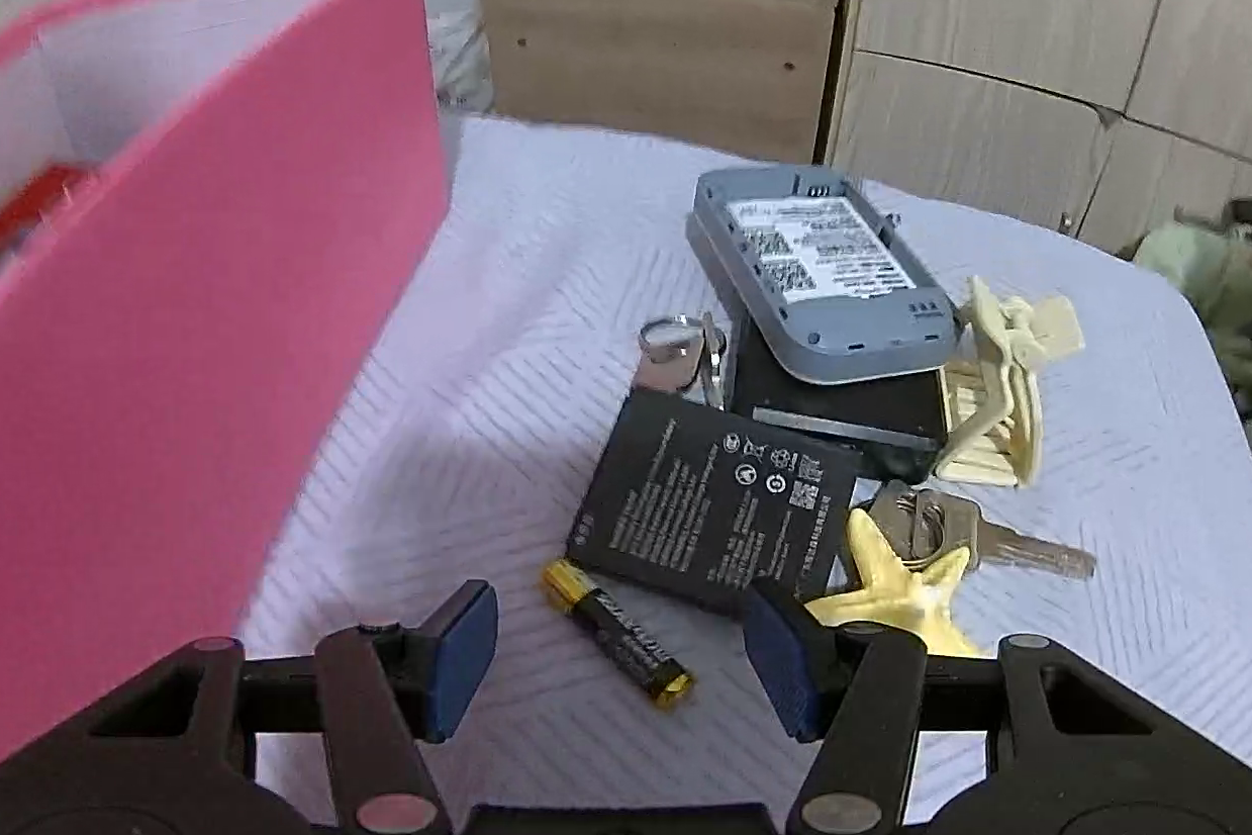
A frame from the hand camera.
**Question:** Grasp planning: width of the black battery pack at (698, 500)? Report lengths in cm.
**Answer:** 6.2 cm

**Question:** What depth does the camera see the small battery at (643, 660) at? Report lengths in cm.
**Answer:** 16.0 cm

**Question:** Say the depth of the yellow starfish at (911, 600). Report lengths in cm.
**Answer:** 16.1 cm

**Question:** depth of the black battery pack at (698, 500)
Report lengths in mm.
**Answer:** 181 mm

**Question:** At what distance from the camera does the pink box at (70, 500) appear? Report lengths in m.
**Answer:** 0.106 m

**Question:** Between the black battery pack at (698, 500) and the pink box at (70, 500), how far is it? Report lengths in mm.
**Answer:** 137 mm

